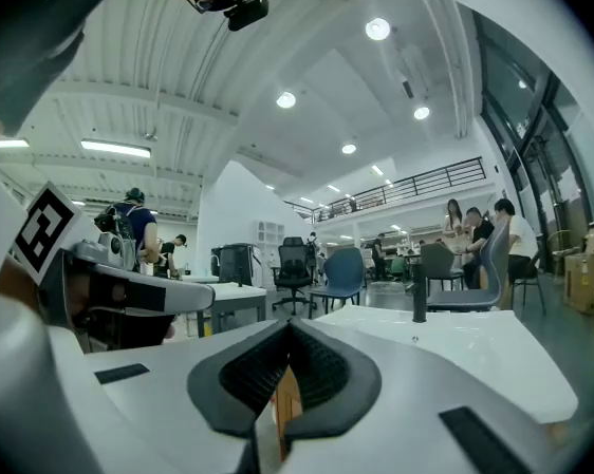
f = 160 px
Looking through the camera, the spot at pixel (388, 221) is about 16.4 ft away.
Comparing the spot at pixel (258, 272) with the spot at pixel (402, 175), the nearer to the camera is the spot at pixel (258, 272).
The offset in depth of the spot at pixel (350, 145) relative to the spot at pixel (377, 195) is -3.1 ft.
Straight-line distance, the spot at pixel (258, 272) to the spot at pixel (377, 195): 16.3 ft.
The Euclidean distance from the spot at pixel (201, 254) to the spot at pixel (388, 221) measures 17.9 ft.
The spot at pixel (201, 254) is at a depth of 8.6 ft.
